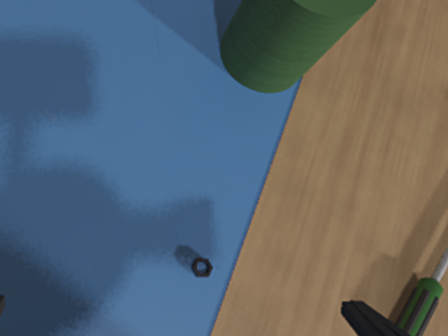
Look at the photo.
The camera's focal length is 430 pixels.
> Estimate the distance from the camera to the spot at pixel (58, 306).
Approx. 20.8 centimeters
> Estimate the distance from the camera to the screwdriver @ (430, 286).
Approx. 26.5 centimeters
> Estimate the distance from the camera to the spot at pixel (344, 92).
Approx. 30.4 centimeters
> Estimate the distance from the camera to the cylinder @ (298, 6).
Approx. 21.2 centimeters
